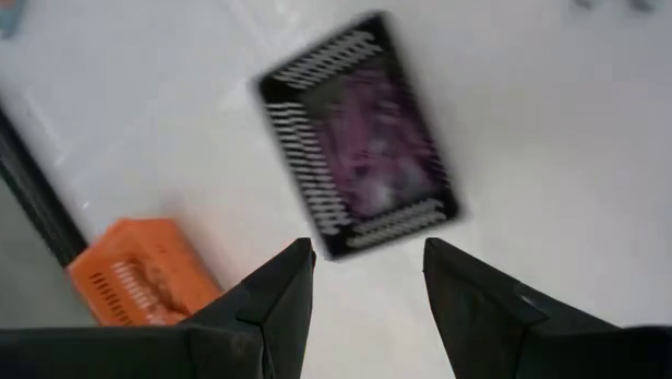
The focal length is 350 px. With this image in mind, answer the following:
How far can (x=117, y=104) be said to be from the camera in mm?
394

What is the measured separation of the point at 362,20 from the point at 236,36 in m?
0.146

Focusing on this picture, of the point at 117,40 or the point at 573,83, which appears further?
the point at 117,40

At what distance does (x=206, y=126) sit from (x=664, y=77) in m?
0.379

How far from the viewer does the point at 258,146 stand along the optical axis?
0.349 m

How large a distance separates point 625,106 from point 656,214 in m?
0.083

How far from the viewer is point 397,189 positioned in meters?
0.303

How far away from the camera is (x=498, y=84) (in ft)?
0.898

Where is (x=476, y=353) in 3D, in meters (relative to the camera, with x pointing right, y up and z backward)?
(0.030, -0.035, -0.074)

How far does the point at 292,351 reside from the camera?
78mm

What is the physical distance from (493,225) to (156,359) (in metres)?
0.298

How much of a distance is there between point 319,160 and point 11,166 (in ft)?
1.351

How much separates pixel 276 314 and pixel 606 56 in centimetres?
29.7

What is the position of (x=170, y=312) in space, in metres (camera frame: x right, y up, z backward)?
(-0.188, -0.140, -0.398)

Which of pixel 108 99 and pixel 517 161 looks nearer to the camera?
pixel 517 161

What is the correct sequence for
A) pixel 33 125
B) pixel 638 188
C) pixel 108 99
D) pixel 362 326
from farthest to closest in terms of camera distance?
pixel 33 125, pixel 108 99, pixel 362 326, pixel 638 188

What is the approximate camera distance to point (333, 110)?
31.1 centimetres

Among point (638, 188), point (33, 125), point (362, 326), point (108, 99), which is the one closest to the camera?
point (638, 188)

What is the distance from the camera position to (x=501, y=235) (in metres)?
0.293

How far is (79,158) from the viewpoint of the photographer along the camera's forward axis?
0.427 metres

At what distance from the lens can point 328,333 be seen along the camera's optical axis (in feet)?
1.178

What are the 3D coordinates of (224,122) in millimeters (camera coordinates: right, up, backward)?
(-113, 67, -356)
